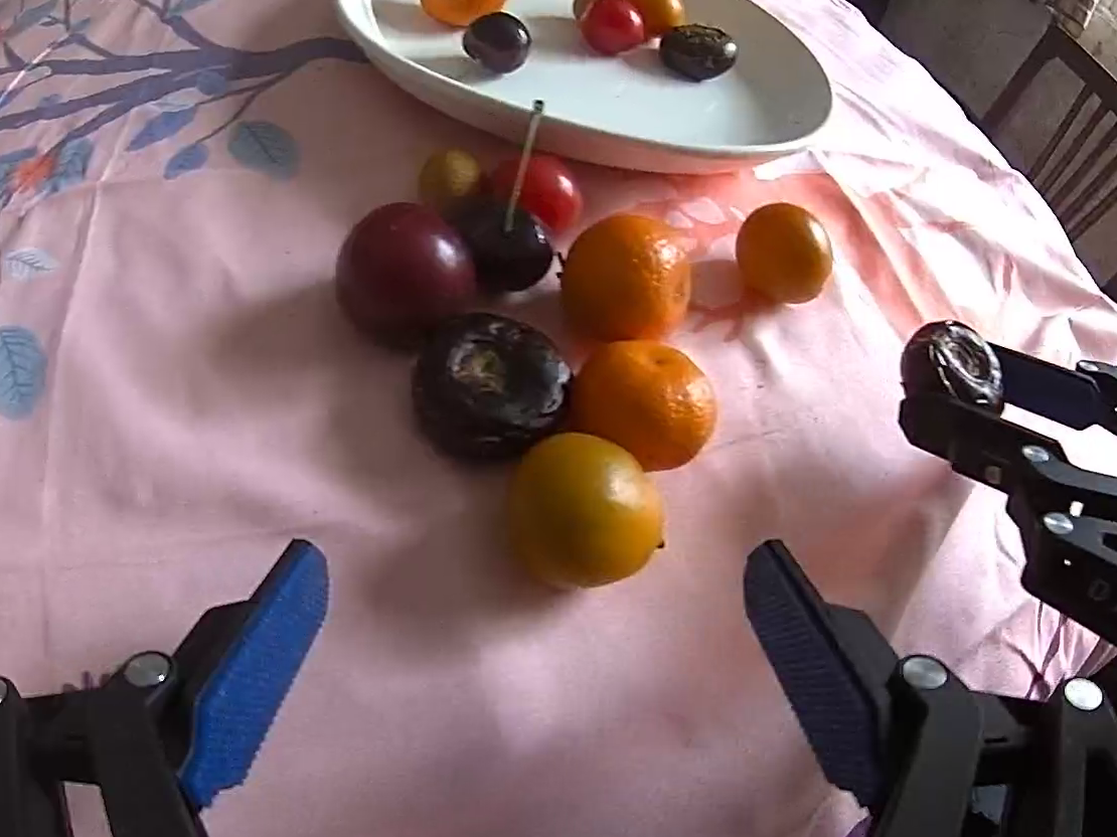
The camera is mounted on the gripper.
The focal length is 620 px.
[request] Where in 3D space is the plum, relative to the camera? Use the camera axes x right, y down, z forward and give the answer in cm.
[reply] (-3.4, -2.8, 15.7)
